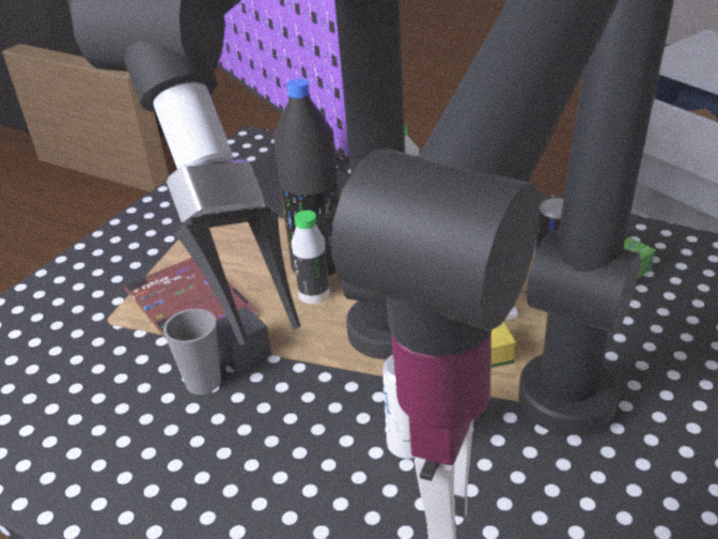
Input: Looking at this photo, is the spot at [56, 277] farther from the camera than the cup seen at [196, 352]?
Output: yes
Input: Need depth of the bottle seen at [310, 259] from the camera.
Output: Somewhere near 45.4 in.
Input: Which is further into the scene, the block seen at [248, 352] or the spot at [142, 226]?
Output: The spot at [142, 226].
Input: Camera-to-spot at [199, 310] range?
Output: I'd estimate 41.2 in.
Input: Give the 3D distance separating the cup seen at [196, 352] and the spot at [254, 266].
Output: Roughly 11.9 in.
